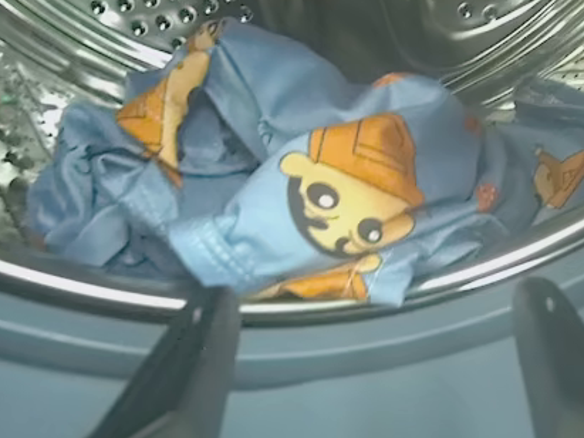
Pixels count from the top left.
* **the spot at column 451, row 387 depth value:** 0.17 m
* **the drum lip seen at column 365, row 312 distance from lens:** 0.19 m
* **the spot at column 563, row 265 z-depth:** 0.17 m
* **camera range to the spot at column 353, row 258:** 0.19 m
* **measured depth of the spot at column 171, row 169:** 0.23 m
